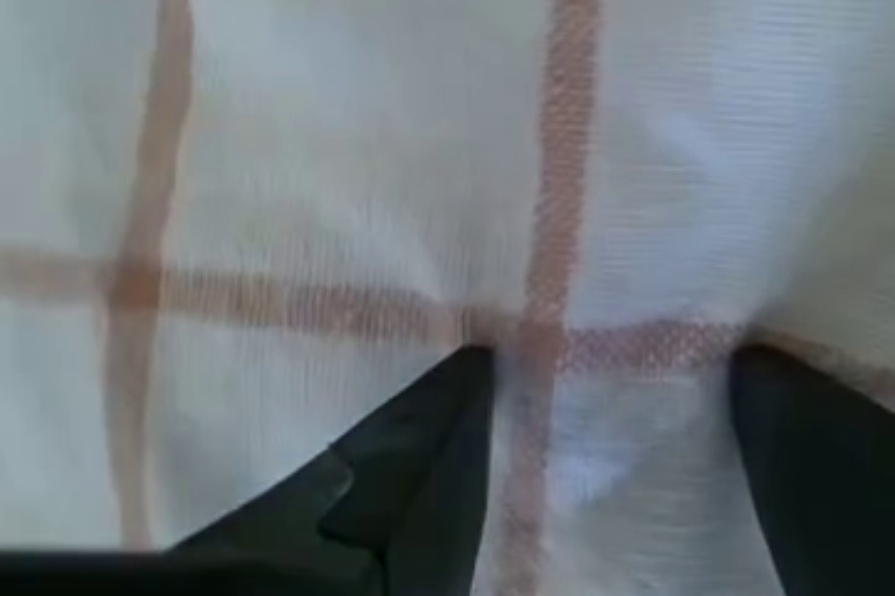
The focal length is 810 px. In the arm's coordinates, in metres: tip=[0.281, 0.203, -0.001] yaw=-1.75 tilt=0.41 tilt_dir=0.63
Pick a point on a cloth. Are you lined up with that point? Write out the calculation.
Cloth: at (606, 82)
Spot straight below the gripper: (633, 380)
Gap right in the image ≈ -0.003 m
Gap up in the image ≈ 0.040 m
Image right, in the arm's axes = (cos(yaw), sin(yaw)) = (cos(-1.75), sin(-1.75)) = (-0.178, -0.984)
Image up, in the arm's axes = (-sin(yaw), cos(yaw)) = (0.984, -0.178)
Move = gap right × image right + gap up × image up = -0.003 × (-0.178, -0.984) + 0.040 × (0.984, -0.178) = (0.040, -0.004) m
New position = tip + move = (0.281, 0.203) + (0.040, -0.004) = (0.321, 0.199) m
Length of the move = √(0.040² + (-0.004)²) = 0.040 m
Lined up (within 0.02 m)? 0.040 ≥ 0.02, so no
